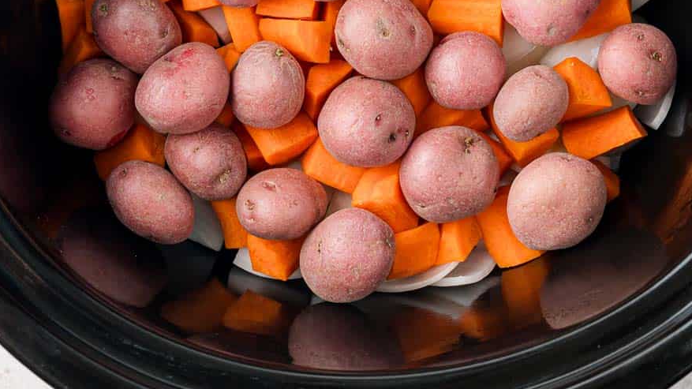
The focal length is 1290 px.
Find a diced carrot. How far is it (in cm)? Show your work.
Location: (601, 132)
Endpoints: (563, 142), (641, 123)
Apparent size = √((641 − 563)² + (142 − 123)²) = 80 px
Real size ≈ 3.4 cm
Distance from the camera = focal length × real size ÷ apparent size = 1290 × 3.4 ÷ 80 = 54.8 cm
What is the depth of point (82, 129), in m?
0.533
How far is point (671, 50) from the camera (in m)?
0.537
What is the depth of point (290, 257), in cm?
55.1
